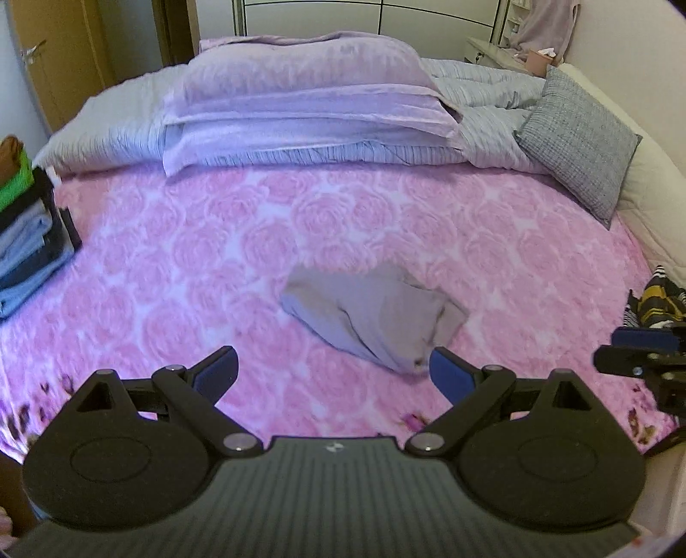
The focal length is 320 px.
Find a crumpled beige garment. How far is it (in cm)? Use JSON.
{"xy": [373, 317], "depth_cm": 52.1}
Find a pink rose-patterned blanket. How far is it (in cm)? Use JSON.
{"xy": [180, 266], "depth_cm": 60.3}
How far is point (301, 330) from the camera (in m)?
0.530
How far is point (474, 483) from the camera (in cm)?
4.4
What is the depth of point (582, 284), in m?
0.603
